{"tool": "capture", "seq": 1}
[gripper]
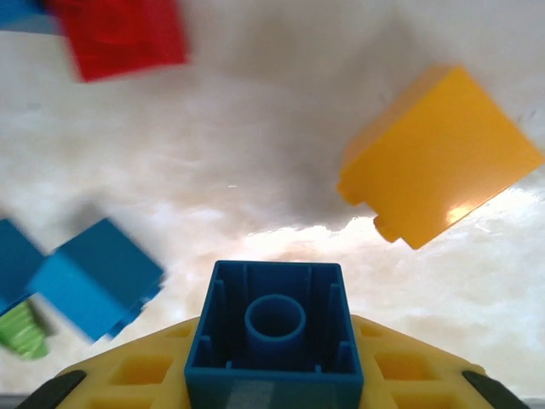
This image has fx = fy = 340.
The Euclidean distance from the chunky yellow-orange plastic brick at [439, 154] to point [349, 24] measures 5.1 centimetres.
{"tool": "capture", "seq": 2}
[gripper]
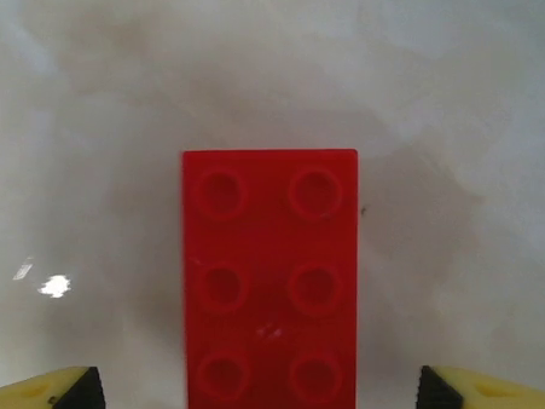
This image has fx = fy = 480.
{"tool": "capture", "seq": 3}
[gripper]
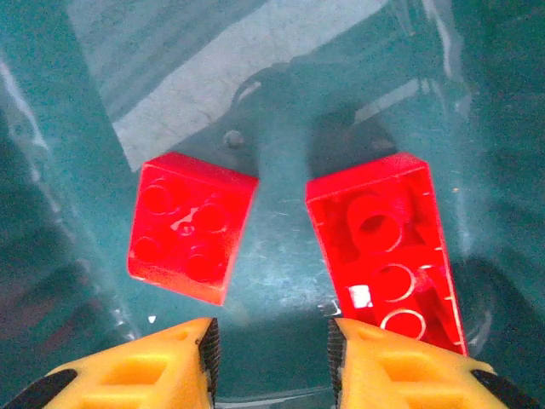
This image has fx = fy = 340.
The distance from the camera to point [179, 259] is 9.9 centimetres.
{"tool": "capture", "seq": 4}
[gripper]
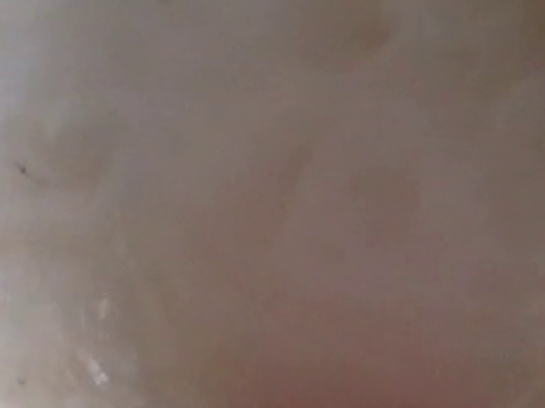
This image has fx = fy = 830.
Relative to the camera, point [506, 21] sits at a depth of 6.7 centimetres.
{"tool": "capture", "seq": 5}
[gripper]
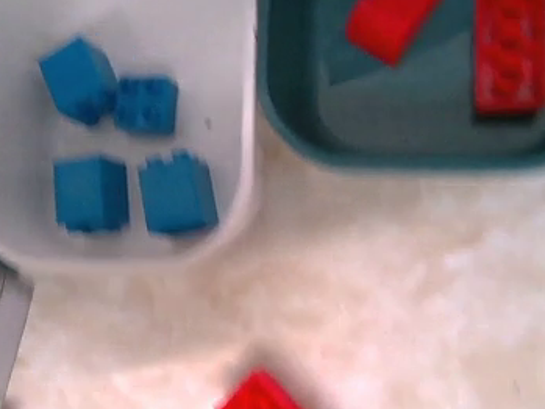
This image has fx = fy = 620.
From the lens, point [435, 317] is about 32.5 centimetres away.
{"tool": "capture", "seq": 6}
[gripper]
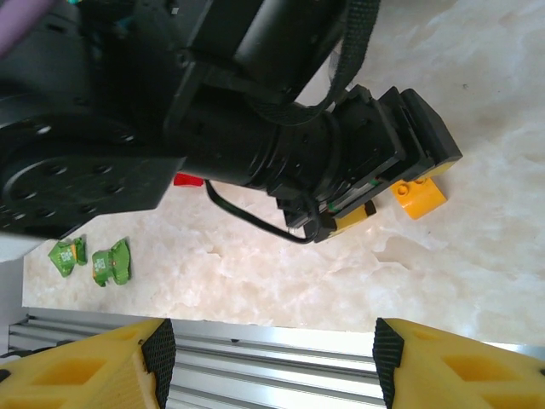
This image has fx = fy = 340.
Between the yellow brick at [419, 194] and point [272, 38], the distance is 20.3 centimetres.
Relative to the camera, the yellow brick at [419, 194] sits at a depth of 27.5 centimetres.
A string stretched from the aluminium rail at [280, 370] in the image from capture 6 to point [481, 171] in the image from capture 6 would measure 27.4 centimetres.
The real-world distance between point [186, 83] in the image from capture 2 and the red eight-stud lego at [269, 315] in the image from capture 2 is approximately 5.3 centimetres.
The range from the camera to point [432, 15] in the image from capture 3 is 8.9 centimetres.
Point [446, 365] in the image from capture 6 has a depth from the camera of 6.6 centimetres.
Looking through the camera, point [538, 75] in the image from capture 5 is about 30.4 centimetres away.
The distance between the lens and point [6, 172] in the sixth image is 9.7 centimetres.
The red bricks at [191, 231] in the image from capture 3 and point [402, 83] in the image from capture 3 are 7.4 centimetres apart.
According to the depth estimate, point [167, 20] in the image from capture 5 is 38.1 centimetres from the camera.
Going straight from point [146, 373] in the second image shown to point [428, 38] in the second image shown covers 9.6 centimetres.
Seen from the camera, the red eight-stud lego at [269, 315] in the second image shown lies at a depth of 8.4 centimetres.
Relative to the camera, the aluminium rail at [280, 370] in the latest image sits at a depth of 35.6 centimetres.
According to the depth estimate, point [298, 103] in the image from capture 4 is 7.4 centimetres from the camera.
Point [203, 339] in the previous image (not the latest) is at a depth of 35.4 centimetres.
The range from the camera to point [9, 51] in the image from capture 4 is 7.8 centimetres.
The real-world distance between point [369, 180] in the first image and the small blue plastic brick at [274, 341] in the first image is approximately 4.8 centimetres.
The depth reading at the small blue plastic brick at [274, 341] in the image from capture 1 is 7.0 centimetres.
